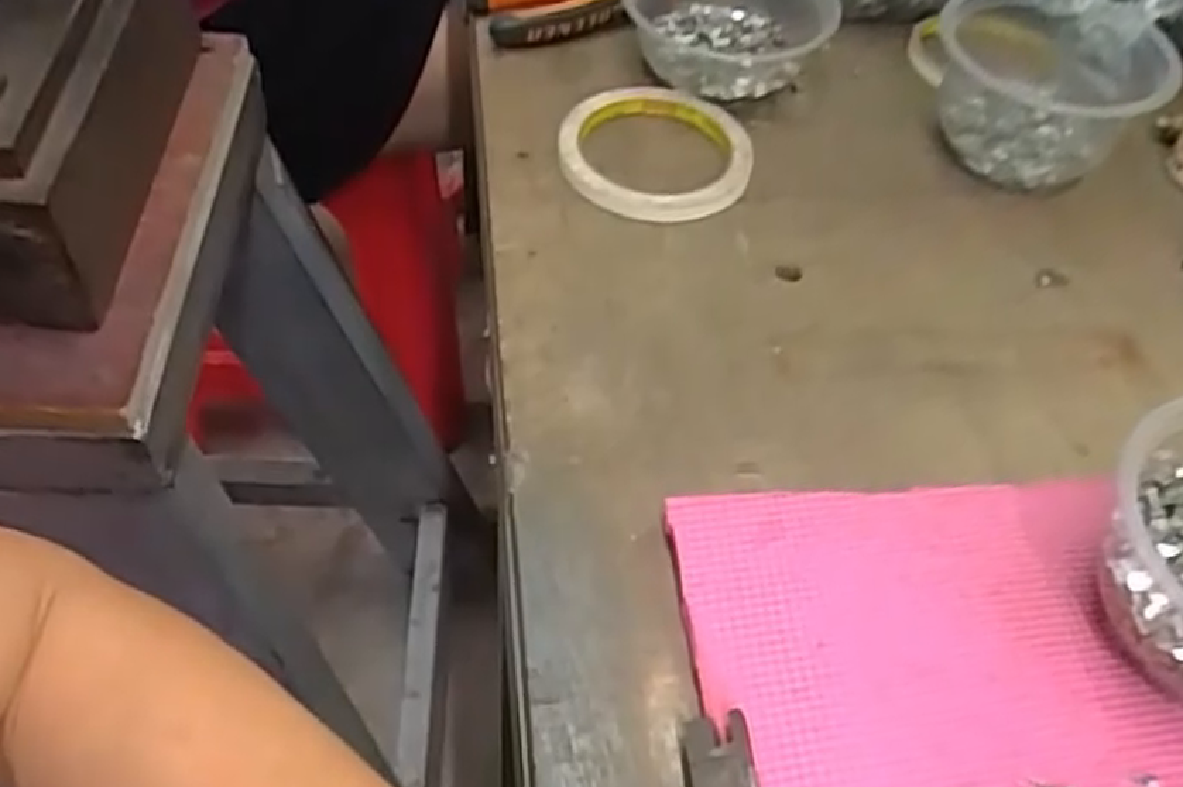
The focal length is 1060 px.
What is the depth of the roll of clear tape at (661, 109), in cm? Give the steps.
Edge pixels: (557, 152), (753, 152)
Real span ≈ 10.1 cm
Apparent span = 753 − 557 = 196 px
Distance from the camera = focal length × real span / apparent span = 1060 × 10.1 / 196 = 54.6 cm
